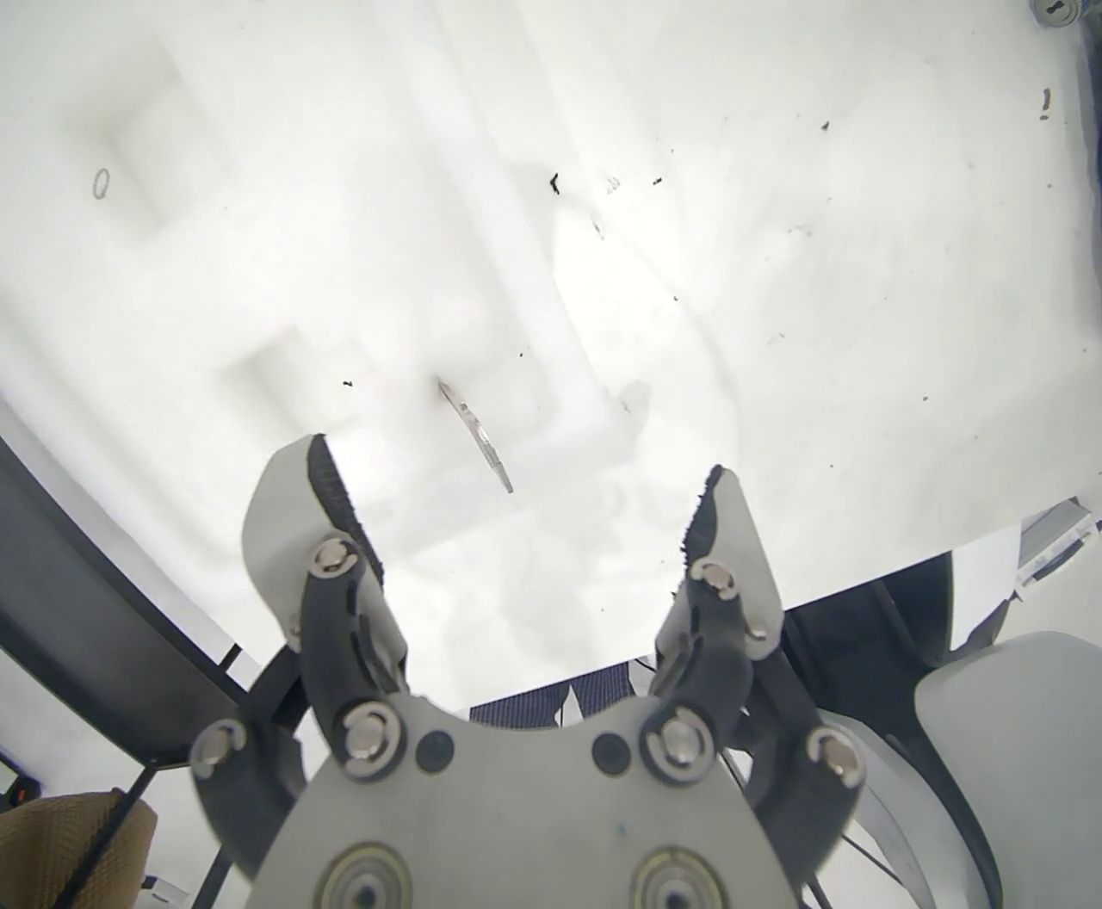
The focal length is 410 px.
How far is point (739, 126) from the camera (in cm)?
14.1
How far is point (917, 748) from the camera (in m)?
0.300
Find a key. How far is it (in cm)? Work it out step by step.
Position in the image: (474, 426)
Opposite edges: (443, 380), (512, 487)
Apparent span = √((512 - 443)² + (487 - 380)²) = 127 px
Physical span ≈ 5.9 cm
Depth = focal length · physical span / apparent span = 410 · 5.9 / 127 = 19.0 cm
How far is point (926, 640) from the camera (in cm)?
58.2
